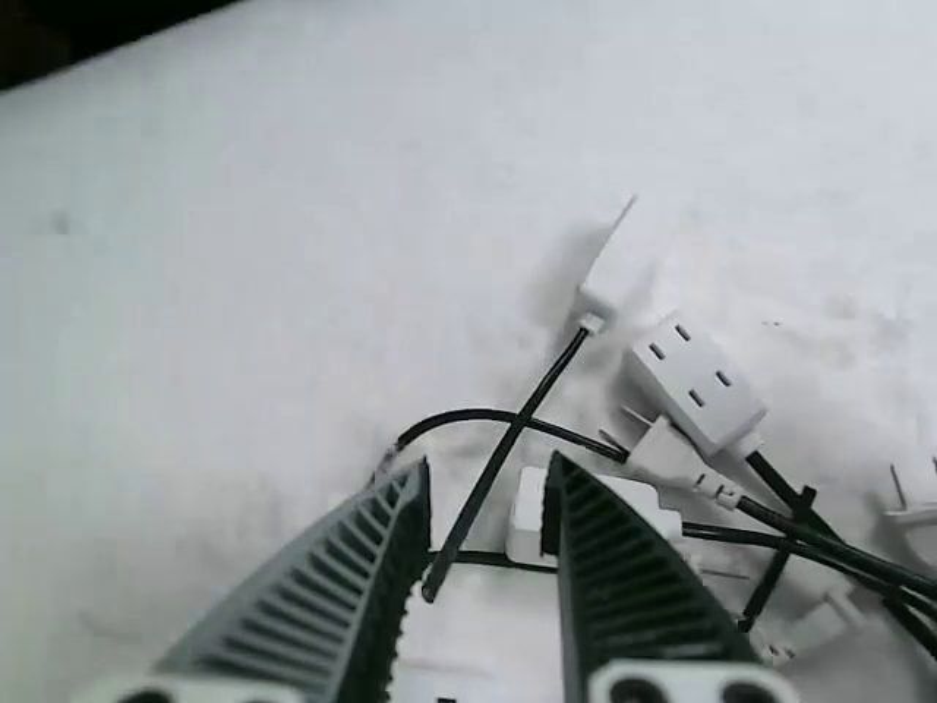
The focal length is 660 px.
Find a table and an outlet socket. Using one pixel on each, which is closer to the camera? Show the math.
Table: pixel (221, 221), depth: about 26.8 cm
Outlet socket: pixel (696, 384), depth: about 21.5 cm
Compare the depths: 21.5 < 26.8
Answer: outlet socket
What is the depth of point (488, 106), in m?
0.268
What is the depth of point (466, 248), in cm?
25.2
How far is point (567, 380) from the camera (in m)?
0.234
